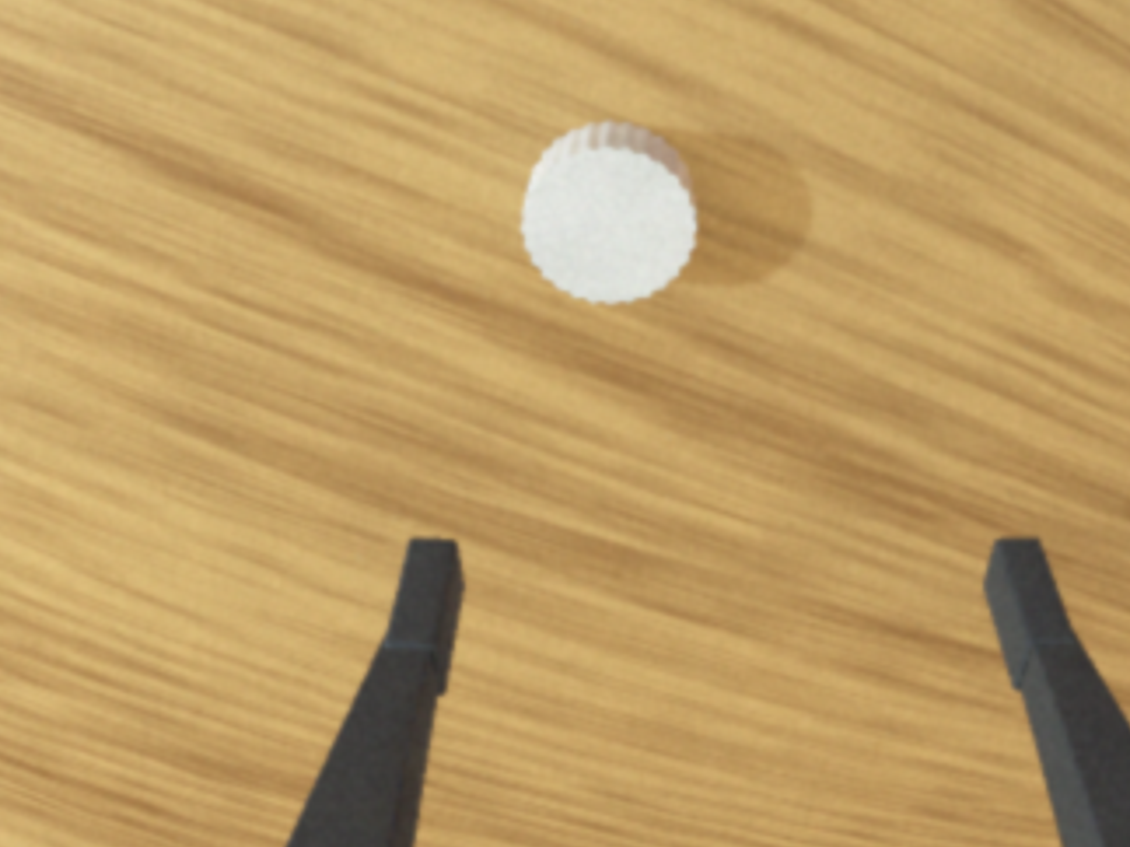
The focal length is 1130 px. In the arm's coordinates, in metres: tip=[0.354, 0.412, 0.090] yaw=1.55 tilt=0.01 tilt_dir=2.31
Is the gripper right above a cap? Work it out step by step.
Cap: pixel (610, 211)
Spot straight below the gripper: (701, 217)
Offset right in the image ≈ -0.020 m
Offset up in the image ≈ 0.009 m
Image right, in the arm's axes = (cos(yaw), sin(yaw)) = (cos(1.55), sin(1.55)) = (0.021, 1.000)
Image up, in the arm's axes = (-sin(yaw), cos(yaw)) = (-1.000, 0.021)
Move = offset right * image right + offset up * image up = -0.020 * (0.021, 1.000) + 0.009 * (-1.000, 0.021) = (-0.009, -0.020) m
Target = tip + move = (0.354, 0.412) + (-0.009, -0.020) = (0.345, 0.392) m
Distance to move = sqrt((-0.009)^2 + (-0.020)^2) = 0.022 m
Lined up (within 0.02 m)? 0.022 >= 0.02, so no
